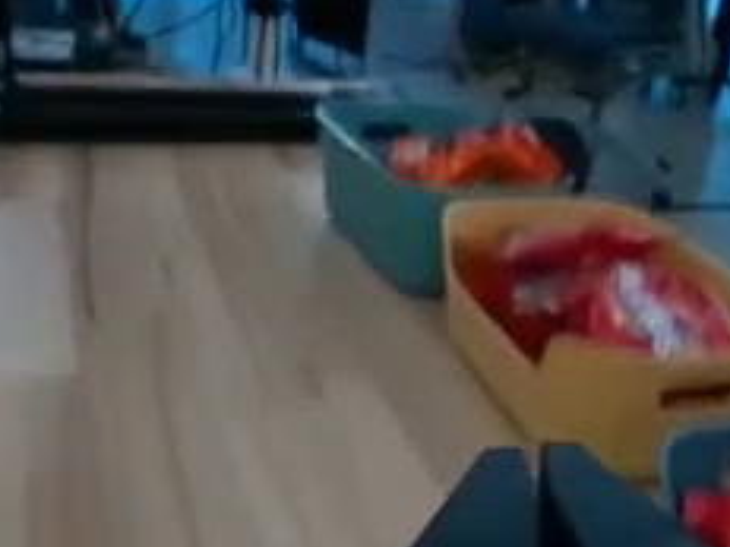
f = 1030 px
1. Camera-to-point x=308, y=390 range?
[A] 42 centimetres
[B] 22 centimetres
[A]
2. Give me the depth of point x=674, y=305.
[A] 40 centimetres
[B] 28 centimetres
[A]
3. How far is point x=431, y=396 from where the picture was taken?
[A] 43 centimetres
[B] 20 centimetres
[A]
